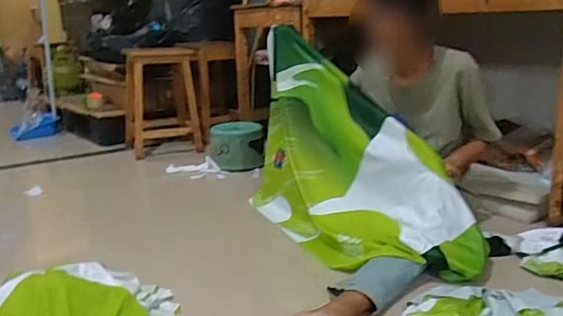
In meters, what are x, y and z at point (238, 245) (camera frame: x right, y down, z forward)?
(-0.180, 0.365, 2.162)

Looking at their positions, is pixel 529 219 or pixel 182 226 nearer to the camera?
pixel 529 219

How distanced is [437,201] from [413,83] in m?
0.379

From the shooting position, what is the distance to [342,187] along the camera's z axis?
150.4 centimetres

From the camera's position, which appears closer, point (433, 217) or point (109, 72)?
point (433, 217)

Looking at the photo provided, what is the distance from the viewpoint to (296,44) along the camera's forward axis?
1.700 metres

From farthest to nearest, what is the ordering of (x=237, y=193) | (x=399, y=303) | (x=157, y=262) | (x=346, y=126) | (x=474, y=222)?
(x=157, y=262) > (x=237, y=193) > (x=346, y=126) > (x=474, y=222) > (x=399, y=303)

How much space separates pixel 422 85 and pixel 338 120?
26.2 cm

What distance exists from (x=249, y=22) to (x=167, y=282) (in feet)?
4.114

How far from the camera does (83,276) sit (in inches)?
41.80

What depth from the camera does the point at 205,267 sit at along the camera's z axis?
223.8 centimetres

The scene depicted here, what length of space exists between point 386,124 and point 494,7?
493 mm

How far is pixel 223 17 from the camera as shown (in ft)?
9.032

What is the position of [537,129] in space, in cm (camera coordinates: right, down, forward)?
(101.5, -11.3, 206.9)

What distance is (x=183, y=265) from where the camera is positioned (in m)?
2.310

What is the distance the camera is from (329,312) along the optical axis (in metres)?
1.020

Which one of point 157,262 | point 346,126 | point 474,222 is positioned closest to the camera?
point 474,222

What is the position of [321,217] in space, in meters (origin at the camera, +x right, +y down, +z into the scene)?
(0.114, 0.169, 1.488)

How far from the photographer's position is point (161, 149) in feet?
8.143

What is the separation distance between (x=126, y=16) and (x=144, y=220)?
1015 millimetres

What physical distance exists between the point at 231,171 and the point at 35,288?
1184 millimetres

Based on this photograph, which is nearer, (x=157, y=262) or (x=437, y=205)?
(x=437, y=205)

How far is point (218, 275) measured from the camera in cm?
223.9
